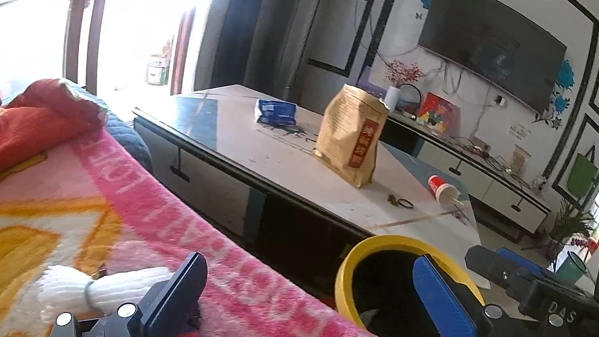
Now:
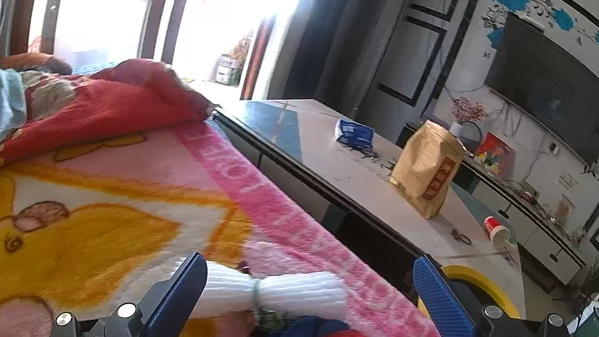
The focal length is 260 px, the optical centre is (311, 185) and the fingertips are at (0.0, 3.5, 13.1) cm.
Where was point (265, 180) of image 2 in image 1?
[144, 175]
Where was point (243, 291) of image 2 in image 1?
[77, 293]
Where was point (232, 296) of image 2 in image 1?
[71, 297]
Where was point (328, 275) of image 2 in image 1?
[160, 270]
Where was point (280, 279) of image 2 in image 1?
[110, 278]
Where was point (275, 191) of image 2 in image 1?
[153, 185]
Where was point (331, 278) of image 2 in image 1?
[161, 274]
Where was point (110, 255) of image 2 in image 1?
[10, 274]
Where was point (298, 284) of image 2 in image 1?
[120, 284]
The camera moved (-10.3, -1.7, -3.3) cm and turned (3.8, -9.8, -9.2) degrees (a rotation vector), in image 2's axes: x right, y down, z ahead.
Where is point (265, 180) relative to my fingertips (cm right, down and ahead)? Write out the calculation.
Same point in image 1: (144, 175)
Lens distortion: too large to triangulate
Depth by eye ≈ 37.2 cm
Right of the camera = (x − centre x) × depth / focal length = (265 − 311) × 37.2 / 260 = -6.6 cm
Down from the camera = (y − centre y) × depth / focal length = (180 − 185) × 37.2 / 260 = -0.7 cm
Offset = (right, down, depth) − fingertips = (-6.6, -0.7, 37.2) − (0.0, 3.5, 13.1) = (-6.6, -4.2, 24.1) cm
Is that point where the fingertips would close? no
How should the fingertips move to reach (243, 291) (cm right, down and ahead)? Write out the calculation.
Same point in image 1: (77, 293)
Lens distortion: too large to triangulate
Depth by eye ≈ 16.7 cm
Right of the camera ≈ -4.8 cm
Down from the camera ≈ 7.4 cm
Offset = (right, down, depth) − fingertips = (-4.8, 7.4, 16.7) − (0.0, 3.5, 13.1) = (-4.8, 3.9, 3.6) cm
Is that point where the fingertips would close? no
